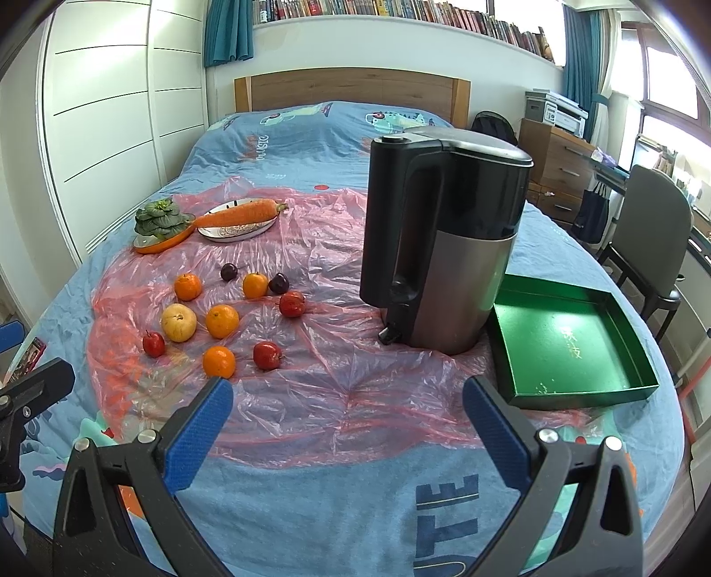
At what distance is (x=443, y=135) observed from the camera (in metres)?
0.19

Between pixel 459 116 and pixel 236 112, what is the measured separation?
1.50 m

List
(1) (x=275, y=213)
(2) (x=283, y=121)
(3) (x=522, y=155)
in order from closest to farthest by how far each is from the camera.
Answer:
(3) (x=522, y=155) → (1) (x=275, y=213) → (2) (x=283, y=121)

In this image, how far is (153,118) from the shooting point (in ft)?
3.08

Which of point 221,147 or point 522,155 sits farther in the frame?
point 221,147

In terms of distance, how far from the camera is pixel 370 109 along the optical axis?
1.17 m

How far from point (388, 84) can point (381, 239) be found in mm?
1729

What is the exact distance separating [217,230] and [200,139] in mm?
1027

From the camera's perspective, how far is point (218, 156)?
3.446ft

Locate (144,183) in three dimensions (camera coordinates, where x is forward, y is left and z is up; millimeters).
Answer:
(1035, 1055, 595)

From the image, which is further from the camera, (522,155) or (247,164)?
(247,164)

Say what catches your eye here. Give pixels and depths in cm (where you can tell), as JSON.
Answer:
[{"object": "chair", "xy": [653, 230]}, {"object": "green box lid", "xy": [573, 341], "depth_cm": 30.0}, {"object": "yellow pear", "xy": [178, 322], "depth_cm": 30.7}]

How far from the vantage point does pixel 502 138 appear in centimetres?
134.3

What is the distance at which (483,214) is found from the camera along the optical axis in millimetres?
201

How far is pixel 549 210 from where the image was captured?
1.40 metres

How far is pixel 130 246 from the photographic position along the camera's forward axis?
0.50 meters

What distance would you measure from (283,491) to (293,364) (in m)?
0.14

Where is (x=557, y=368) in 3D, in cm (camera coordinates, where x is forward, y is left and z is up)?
(27.1, -27.6, -9.3)
